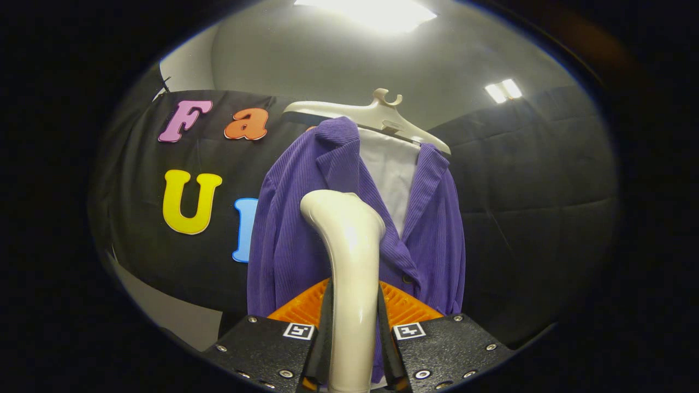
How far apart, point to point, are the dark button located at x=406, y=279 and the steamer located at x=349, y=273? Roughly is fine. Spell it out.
six inches

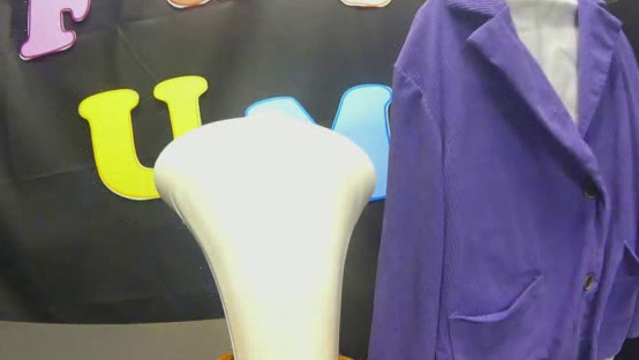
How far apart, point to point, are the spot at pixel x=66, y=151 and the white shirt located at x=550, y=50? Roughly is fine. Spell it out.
thirty-five inches

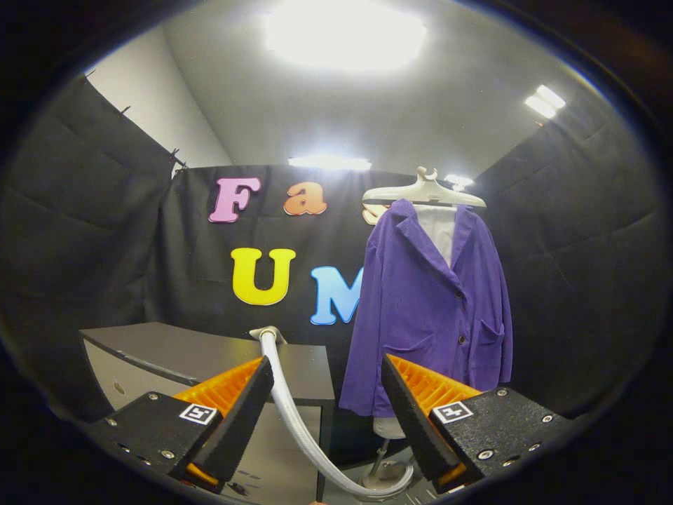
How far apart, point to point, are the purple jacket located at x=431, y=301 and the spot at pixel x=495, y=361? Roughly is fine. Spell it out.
ten inches

